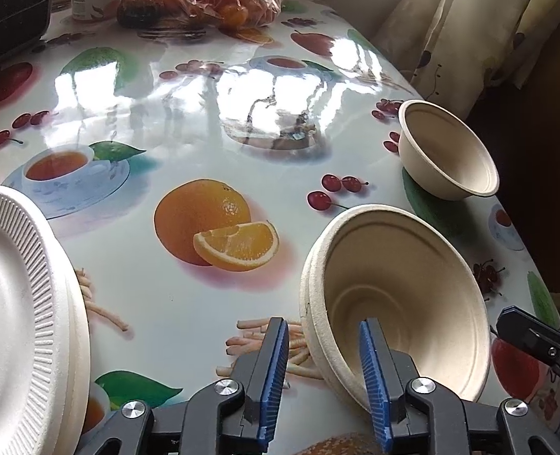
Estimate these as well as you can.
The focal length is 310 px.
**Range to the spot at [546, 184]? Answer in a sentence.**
The distance between the camera and the spot at [546, 184] comes out to 696 mm.

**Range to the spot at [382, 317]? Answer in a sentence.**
The distance between the camera and the spot at [382, 317] comes out to 195 mm.

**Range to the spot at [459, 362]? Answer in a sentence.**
The distance between the camera and the spot at [459, 362] comes out to 153 mm.

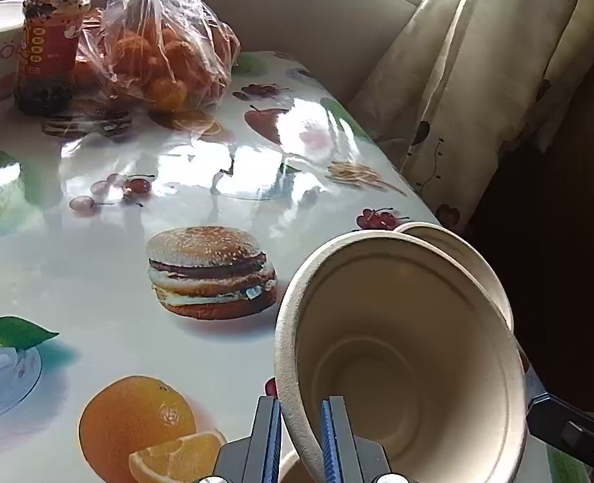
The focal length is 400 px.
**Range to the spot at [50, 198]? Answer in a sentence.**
The distance between the camera and the spot at [50, 198] comes out to 259 mm.

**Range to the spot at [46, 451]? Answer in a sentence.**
The distance between the camera and the spot at [46, 451] comes out to 149 mm.

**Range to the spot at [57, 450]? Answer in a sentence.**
The distance between the camera and the spot at [57, 450] comes out to 153 mm.

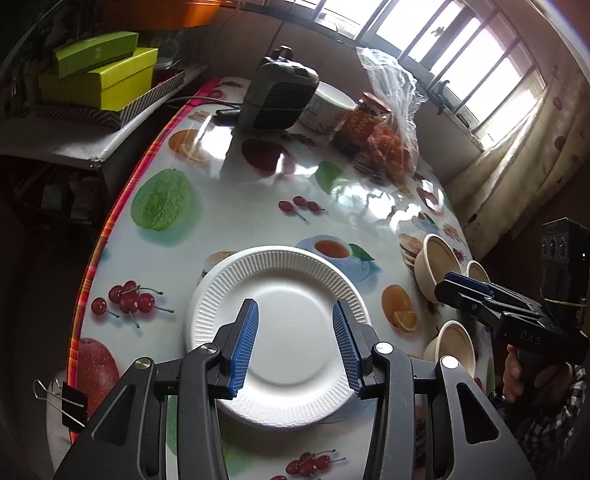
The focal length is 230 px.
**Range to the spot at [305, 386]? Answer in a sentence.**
The distance between the camera and the spot at [305, 386] comes out to 187 mm.

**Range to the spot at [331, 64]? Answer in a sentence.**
The distance between the camera and the spot at [331, 64] comes out to 489 mm.

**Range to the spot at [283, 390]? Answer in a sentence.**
The distance between the camera and the spot at [283, 390] comes out to 179 mm.

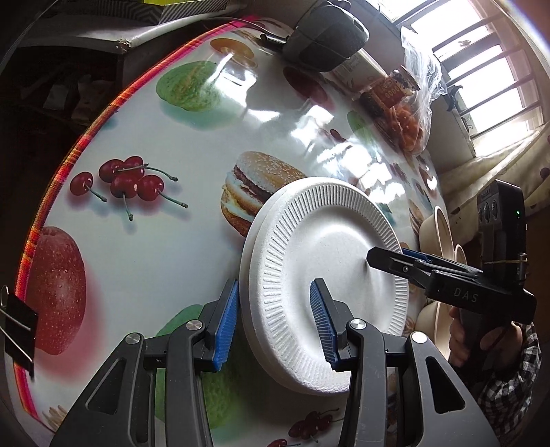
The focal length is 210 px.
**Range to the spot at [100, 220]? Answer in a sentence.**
The distance between the camera and the spot at [100, 220] comes out to 96 mm.

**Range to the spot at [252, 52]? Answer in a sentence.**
The distance between the camera and the spot at [252, 52] comes out to 222 mm.

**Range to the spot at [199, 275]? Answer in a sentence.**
The distance between the camera and the spot at [199, 275] comes out to 123 mm.

